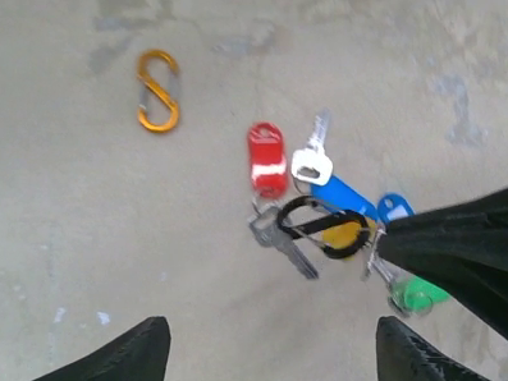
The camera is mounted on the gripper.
Horizontal move in the image needed to bring the orange S-clip to the bare silver key @ (262, 226): right.
For the red-tagged key @ (265, 143) to get to the orange S-clip, it must be dragged across the image to the left.
Vertical direction of the bare silver key @ (262, 226) from the orange S-clip in the frame: down
